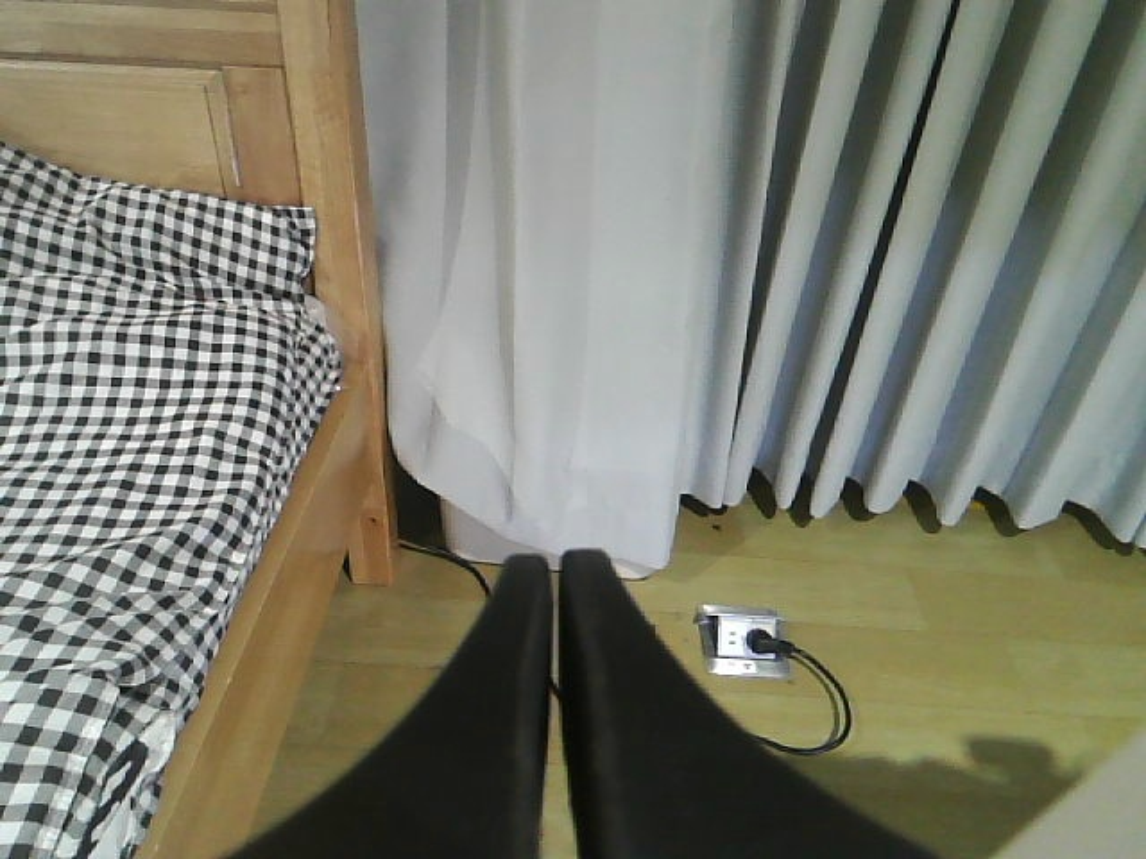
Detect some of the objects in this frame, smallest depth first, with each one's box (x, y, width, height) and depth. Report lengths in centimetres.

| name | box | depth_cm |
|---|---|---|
| black white checkered bedding | [0, 145, 340, 712] | 82.1 |
| wooden bed frame | [0, 0, 396, 857] | 93.1 |
| white curtain | [358, 0, 788, 571] | 108.6 |
| black power cable | [747, 630, 107, 127] | 124.5 |
| silver floor socket box | [695, 605, 96, 75] | 126.0 |

